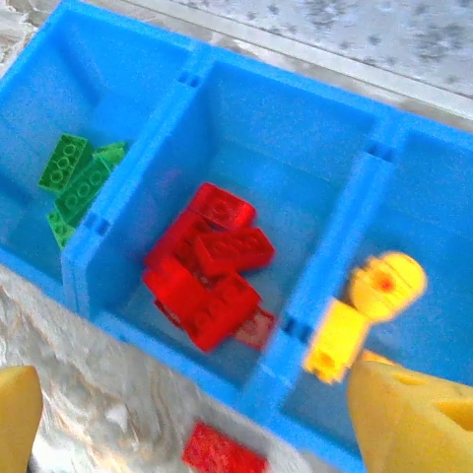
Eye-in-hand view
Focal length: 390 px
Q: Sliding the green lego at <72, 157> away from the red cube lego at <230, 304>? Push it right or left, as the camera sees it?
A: left
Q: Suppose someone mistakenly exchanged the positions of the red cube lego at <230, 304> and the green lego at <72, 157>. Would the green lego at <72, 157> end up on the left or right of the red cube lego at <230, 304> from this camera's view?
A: right
